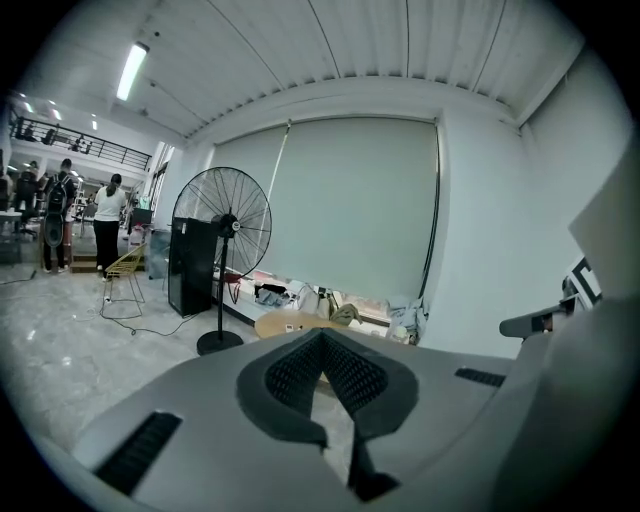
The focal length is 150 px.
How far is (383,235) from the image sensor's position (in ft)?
4.239

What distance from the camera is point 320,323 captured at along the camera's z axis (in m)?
1.092

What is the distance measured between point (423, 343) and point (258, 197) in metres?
1.716

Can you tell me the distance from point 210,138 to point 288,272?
293.4 centimetres

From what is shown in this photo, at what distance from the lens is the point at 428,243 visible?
1.166 meters

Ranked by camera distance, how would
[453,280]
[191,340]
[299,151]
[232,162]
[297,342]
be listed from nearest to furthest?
1. [297,342]
2. [453,280]
3. [191,340]
4. [299,151]
5. [232,162]

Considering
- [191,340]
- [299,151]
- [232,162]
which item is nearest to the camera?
[191,340]

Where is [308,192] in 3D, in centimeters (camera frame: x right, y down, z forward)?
(-10.2, -66.9, 150.7)

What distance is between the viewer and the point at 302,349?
3.29 inches

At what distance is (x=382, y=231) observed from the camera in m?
1.294

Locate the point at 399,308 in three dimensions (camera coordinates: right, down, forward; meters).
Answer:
(0.636, 0.412, 1.060)

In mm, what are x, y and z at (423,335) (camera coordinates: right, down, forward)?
(798, 605, 926)

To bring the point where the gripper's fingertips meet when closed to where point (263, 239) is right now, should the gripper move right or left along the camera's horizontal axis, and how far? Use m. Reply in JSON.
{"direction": "left", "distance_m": 0.468}

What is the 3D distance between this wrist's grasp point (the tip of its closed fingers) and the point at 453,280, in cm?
123.1

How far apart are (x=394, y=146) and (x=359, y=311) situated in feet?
5.689

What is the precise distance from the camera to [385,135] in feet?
4.020

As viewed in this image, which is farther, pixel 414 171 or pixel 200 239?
pixel 200 239

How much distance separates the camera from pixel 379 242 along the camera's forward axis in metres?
1.305

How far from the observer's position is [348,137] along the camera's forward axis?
1348 millimetres

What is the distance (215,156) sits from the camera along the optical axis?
6.848ft

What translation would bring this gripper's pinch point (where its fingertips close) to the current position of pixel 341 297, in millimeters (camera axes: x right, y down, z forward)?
(257, 420, 1555)

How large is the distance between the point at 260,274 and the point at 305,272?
594 millimetres

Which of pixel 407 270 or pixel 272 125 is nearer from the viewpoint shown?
pixel 407 270

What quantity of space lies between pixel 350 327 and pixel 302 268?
0.741 meters

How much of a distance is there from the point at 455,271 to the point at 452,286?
111 mm

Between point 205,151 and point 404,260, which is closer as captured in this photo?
point 404,260

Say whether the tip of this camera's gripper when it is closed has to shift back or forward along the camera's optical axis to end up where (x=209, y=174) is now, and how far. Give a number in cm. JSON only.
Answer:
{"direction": "forward", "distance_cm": 66.3}
